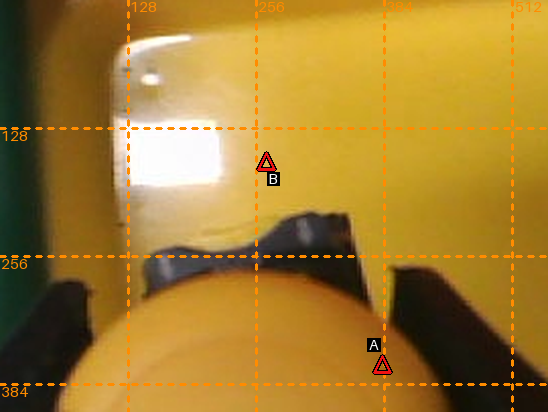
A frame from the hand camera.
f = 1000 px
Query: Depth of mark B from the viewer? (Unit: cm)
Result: 28.7cm.
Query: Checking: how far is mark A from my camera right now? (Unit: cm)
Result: 8.9cm.
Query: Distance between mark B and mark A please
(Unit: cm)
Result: 20.1cm.
